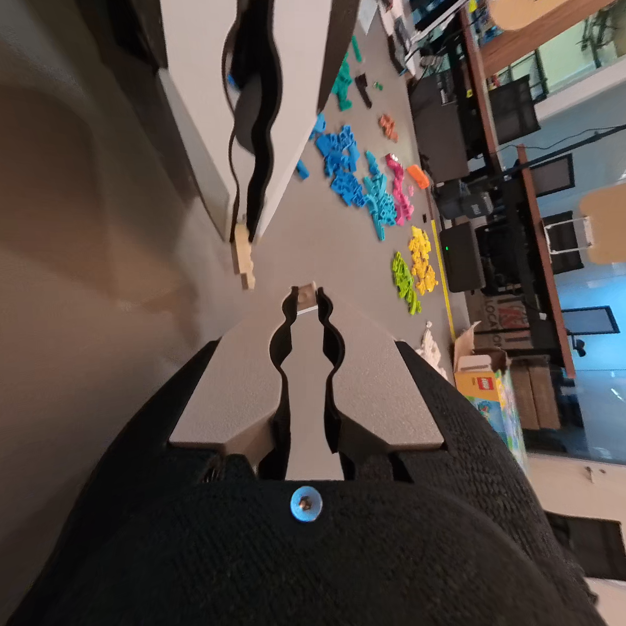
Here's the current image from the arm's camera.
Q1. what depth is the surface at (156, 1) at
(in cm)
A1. Around 8.3 cm.

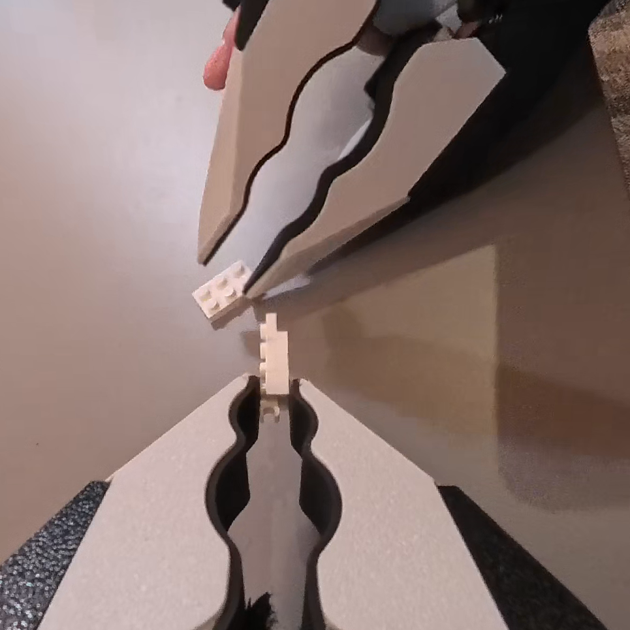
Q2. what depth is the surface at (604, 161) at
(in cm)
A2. Around 20.4 cm.

